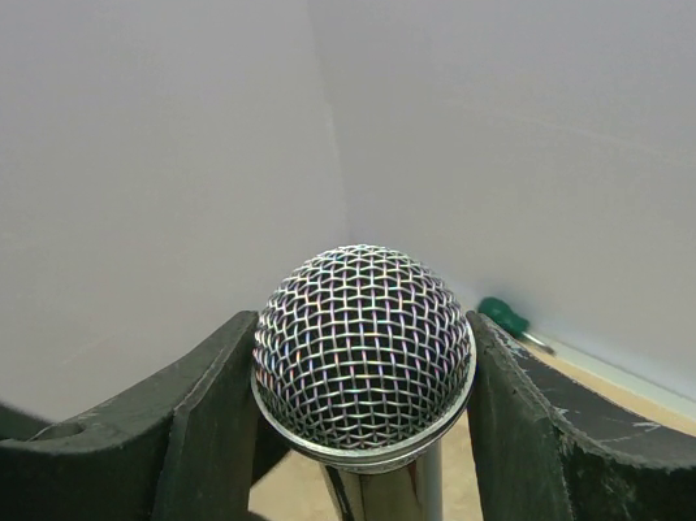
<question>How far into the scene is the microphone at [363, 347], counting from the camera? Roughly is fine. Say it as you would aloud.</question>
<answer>one hundred thirteen millimetres</answer>
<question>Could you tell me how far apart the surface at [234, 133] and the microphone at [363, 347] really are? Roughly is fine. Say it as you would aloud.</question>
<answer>four hundred eighty-two millimetres</answer>
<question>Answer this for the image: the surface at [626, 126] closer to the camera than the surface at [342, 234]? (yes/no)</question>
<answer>yes</answer>
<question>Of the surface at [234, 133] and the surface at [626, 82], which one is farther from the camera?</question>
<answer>the surface at [234, 133]</answer>
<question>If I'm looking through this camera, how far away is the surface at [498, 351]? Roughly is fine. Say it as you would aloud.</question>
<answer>one hundred sixteen millimetres</answer>
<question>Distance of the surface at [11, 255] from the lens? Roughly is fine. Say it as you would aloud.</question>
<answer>four hundred forty-four millimetres</answer>
